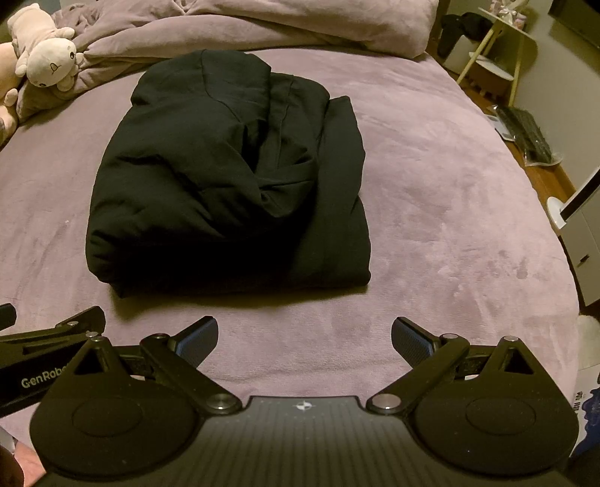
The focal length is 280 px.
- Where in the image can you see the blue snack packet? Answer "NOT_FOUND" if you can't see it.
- NOT_FOUND
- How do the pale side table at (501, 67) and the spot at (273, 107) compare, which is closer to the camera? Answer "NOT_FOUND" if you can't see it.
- the spot at (273, 107)
